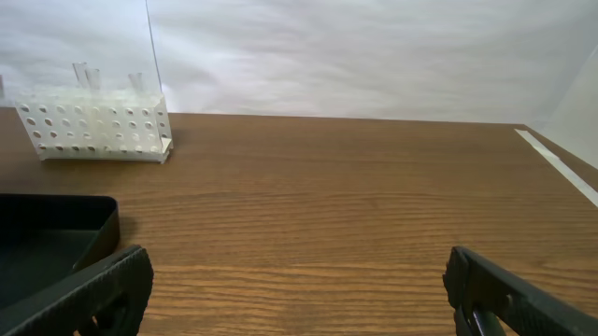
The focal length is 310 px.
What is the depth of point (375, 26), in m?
0.549
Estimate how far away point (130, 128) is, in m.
0.417
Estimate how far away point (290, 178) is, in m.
0.438
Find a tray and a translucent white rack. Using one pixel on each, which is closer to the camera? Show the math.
Tray: pixel (59, 229), depth ≈ 32.1 cm
Translucent white rack: pixel (86, 124), depth ≈ 41.0 cm
Depths: 32.1 < 41.0
Closer to the camera: tray
